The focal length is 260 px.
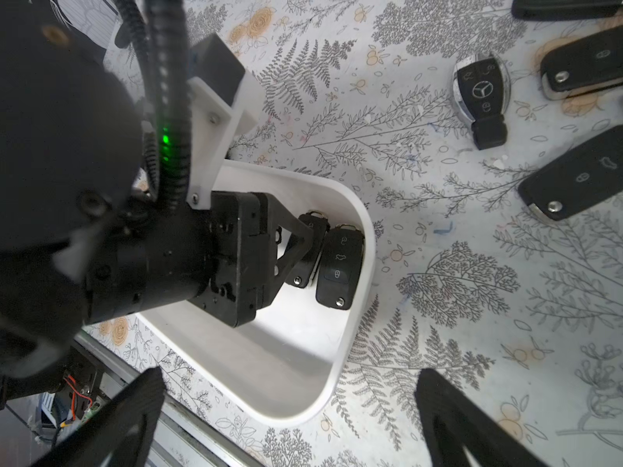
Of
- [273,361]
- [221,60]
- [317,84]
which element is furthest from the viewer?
[317,84]

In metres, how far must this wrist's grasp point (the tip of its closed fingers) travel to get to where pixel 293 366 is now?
0.152

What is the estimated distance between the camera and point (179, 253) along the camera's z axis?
125 millimetres

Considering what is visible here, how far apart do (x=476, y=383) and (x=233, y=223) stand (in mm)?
189

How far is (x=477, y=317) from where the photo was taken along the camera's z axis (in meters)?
0.195

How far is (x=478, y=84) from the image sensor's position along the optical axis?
0.214 meters

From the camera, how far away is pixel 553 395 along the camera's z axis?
17.2 cm

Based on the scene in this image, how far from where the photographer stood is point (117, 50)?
551 millimetres

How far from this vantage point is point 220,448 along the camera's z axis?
9.94 inches

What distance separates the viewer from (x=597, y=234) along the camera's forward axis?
0.181m

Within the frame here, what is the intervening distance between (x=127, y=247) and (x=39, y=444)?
1.718 ft

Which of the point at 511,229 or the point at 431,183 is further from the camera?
the point at 431,183

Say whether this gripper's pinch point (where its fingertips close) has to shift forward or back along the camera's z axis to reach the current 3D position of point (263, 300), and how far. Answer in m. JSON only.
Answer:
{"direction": "forward", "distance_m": 0.052}

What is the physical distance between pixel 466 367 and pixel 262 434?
0.182m

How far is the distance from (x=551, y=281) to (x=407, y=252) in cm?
8.7

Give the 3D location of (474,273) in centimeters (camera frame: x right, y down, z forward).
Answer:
(11.6, 2.7, 20.2)

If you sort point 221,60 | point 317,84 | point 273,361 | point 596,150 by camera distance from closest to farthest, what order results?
point 221,60 < point 596,150 < point 273,361 < point 317,84

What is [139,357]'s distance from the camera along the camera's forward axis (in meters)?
0.325

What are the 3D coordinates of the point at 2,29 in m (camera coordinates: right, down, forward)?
(-0.057, -0.035, 0.043)

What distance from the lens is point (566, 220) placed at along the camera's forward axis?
189mm

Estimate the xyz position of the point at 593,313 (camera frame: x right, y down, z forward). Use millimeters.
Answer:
(168, 45, 174)

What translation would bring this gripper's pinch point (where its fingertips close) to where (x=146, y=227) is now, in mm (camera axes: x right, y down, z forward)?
(-68, -53, 19)

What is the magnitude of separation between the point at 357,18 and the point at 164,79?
0.304m

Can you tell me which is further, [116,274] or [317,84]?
[317,84]

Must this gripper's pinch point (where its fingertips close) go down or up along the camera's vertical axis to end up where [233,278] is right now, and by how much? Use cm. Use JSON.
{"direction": "up", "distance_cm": 2.9}

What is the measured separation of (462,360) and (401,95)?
0.213 meters

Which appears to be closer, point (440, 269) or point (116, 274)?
point (116, 274)
